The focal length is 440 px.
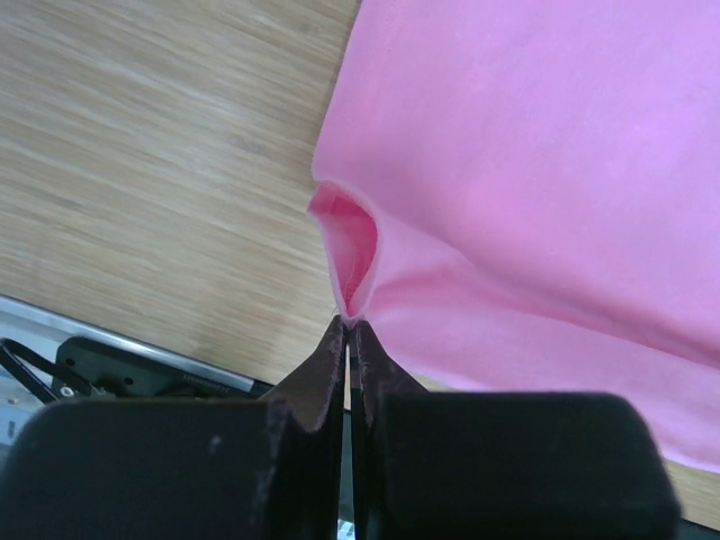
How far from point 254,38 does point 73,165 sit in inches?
5.10

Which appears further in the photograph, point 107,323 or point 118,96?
point 107,323

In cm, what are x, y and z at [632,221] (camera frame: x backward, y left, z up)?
(-26.4, -16.4, 3.1)

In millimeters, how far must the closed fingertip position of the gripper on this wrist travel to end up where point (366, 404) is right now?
72

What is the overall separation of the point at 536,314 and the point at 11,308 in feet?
1.133

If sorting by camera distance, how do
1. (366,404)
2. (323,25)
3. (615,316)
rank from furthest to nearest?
(615,316) > (323,25) > (366,404)

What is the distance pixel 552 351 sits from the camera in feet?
0.968

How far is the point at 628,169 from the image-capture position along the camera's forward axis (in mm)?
252

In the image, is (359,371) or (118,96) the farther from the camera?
(118,96)

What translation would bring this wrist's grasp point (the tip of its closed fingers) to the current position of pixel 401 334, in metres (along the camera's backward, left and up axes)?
(-0.131, -0.029, -0.021)

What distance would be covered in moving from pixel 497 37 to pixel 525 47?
0.052ft

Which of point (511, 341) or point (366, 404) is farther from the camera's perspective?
point (511, 341)

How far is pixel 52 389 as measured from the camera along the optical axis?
0.306m

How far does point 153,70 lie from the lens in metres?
0.234

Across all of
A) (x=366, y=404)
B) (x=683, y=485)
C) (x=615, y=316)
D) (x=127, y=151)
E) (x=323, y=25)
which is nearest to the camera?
(x=366, y=404)

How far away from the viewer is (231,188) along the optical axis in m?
0.259

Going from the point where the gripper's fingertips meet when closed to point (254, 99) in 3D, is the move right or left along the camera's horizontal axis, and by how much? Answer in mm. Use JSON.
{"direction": "left", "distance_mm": 55}

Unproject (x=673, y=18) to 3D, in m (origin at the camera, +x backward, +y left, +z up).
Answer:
(-0.222, -0.158, 0.129)

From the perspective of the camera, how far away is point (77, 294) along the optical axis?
287 millimetres

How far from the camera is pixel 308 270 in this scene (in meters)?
0.279

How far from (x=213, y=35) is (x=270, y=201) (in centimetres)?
9.1

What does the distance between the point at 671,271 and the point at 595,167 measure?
0.089m

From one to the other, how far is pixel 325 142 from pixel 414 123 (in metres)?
0.050

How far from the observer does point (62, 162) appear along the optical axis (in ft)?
0.832

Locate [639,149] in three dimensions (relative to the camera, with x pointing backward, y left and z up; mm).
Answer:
(-247, -157, 70)

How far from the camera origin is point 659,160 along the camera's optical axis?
249 millimetres

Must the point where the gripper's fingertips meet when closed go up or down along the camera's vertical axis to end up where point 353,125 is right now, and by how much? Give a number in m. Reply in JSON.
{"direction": "up", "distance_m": 0.100}
